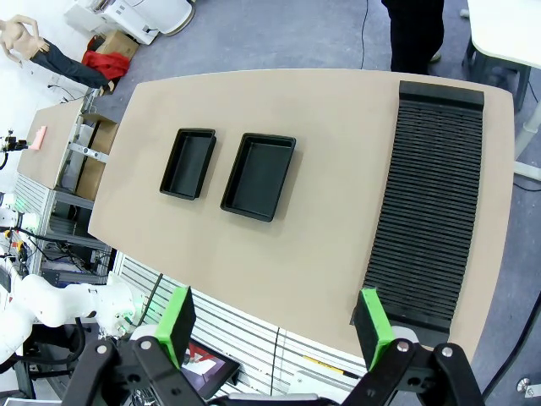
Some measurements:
1. Please tell me the depth of the surface at column 409, row 233 as seen from the camera.
0.50 m.
2. What is the depth value of the surface at column 120, row 68?
2.62 m.
3. Say the depth of the surface at column 69, row 287.
0.80 m.
4. The long black ribbed rack at column 428, row 207 — depth?
0.50 m.
5. Which one is closer up, the surface at column 455, row 139 or the surface at column 264, row 50?
The surface at column 455, row 139.
6. What's the depth to the surface at column 73, row 158?
2.13 m.
7. What depth does the camera see the surface at column 62, row 128 at?
1.62 m.
